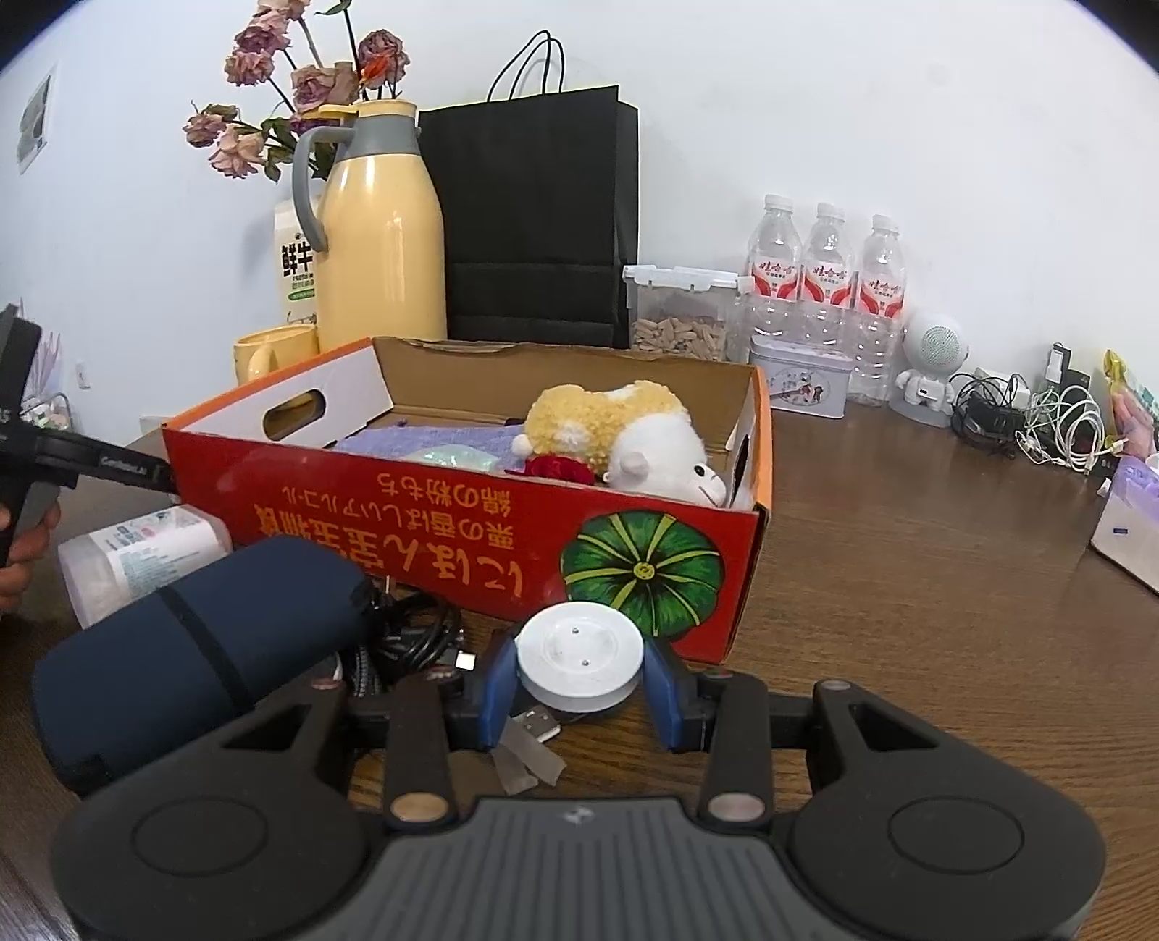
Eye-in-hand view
Prompt: In this image, is the white round disc narrower than 67 mm? Reply YES or NO.
Response: YES.

Prompt: Report the depth value at the yellow-and-white plush toy. Measure in millimetres. Roughly is fine. Digits only.
Response: 294

Prompt: For my depth test, please say which of the red cardboard box and the white round disc is the farther object.
Response: red cardboard box

